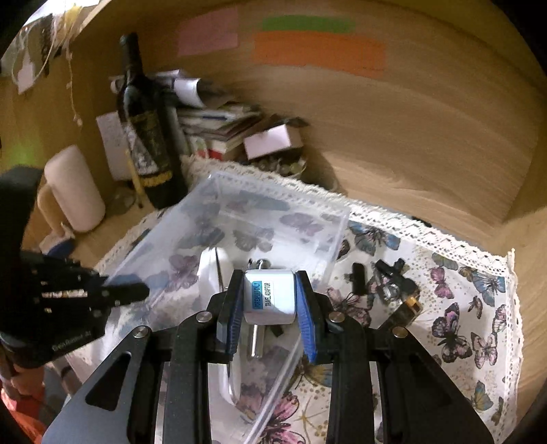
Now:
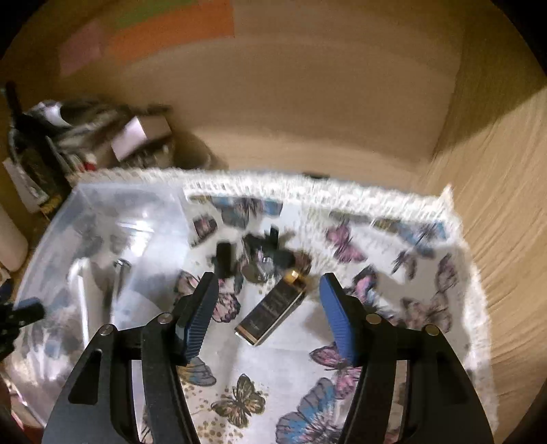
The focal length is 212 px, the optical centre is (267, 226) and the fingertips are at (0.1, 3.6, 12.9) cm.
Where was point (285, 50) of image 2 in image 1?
[418, 106]
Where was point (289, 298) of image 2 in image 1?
[409, 318]
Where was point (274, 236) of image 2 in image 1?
[401, 267]
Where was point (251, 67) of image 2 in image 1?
[389, 112]
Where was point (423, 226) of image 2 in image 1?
[490, 279]
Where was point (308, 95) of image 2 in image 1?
[428, 150]
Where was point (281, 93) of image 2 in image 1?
[408, 143]
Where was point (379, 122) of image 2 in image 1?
[474, 185]
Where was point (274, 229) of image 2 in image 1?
[402, 261]
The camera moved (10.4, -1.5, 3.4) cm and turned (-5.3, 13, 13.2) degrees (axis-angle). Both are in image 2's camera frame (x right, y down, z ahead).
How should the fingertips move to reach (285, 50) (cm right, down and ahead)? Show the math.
Match in image 1: (418, 106)
Lens distortion: too large to triangulate
Depth by eye ≈ 19.3 cm
Right of the camera ≈ 2.3 cm
Down from the camera ≈ -21.8 cm
From the fingertips = (right, down, depth) − fingertips = (2.3, -21.8, 19.3) − (0.1, 3.6, 12.9) = (2.2, -25.4, 6.4) cm
Is that point where the fingertips would close? no
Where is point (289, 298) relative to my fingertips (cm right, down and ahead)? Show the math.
Match in image 1: (409, 318)
Lens distortion: too large to triangulate
Depth by eye ≈ 17.5 cm
Right of the camera ≈ 1.9 cm
Down from the camera ≈ 6.2 cm
From the fingertips = (right, down, depth) − fingertips = (1.9, 6.2, 17.5) − (0.1, 3.6, 12.9) = (1.8, 2.6, 4.6) cm
Is that point where the fingertips would close? no
